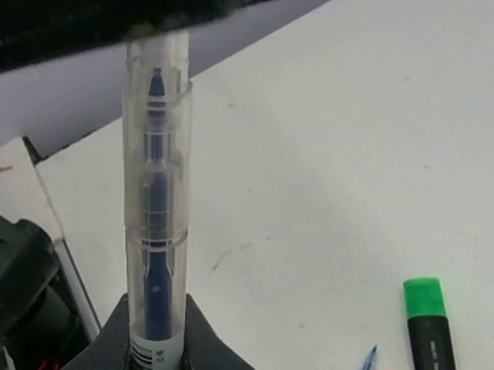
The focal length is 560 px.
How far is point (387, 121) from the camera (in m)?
0.543
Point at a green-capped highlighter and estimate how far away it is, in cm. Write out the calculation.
Location: (427, 339)
Endpoints: (412, 347), (450, 341)
Apparent size = sqrt((450 - 412)**2 + (347 - 341)**2) = 38 px
Real size ~ 2.5 cm
Depth = focal length * real size / apparent size = 560 * 2.5 / 38 = 36.8 cm
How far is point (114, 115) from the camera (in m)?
0.729
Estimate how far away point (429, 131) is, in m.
0.520
